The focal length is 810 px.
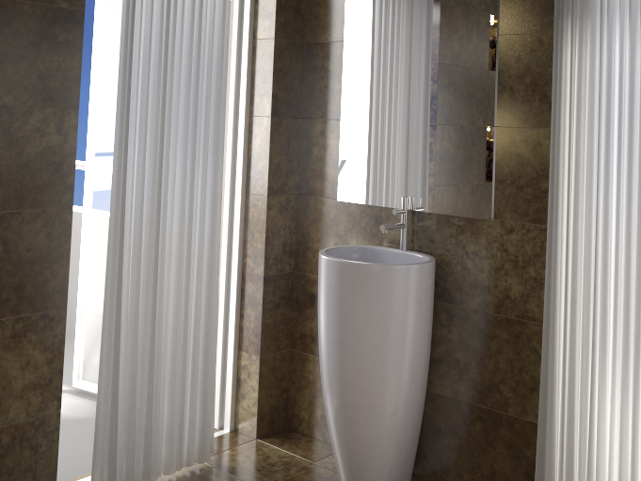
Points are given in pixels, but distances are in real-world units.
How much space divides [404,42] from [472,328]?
3.89 feet

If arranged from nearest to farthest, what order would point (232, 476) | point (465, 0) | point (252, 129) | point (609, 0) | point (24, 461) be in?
point (609, 0)
point (24, 461)
point (465, 0)
point (232, 476)
point (252, 129)

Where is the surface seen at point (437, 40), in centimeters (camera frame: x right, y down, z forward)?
(48, -82, 327)

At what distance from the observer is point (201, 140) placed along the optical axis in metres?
3.33

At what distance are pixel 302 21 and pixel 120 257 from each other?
1.42 metres

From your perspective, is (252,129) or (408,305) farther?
(252,129)

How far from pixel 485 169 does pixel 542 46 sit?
53 centimetres

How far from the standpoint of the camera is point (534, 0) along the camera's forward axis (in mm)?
2988

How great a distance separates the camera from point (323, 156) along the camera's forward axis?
12.2 ft

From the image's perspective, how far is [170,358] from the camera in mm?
3353

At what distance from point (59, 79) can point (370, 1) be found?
55.3 inches

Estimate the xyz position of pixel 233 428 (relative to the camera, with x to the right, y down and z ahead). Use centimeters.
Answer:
(-39, 83, 395)

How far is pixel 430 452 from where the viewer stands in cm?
350

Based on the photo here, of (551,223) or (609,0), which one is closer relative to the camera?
(609,0)

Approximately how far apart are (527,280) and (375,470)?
0.91 m

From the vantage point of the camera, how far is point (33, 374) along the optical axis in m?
2.94

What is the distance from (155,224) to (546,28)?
1666mm

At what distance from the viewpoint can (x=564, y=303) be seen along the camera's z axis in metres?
3.02

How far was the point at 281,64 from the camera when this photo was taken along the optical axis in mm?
3658

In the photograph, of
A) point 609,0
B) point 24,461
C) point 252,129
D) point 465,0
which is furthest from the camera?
point 252,129

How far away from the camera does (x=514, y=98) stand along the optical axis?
3.09 meters

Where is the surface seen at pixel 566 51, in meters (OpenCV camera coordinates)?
(0.90, -0.69, 2.92)
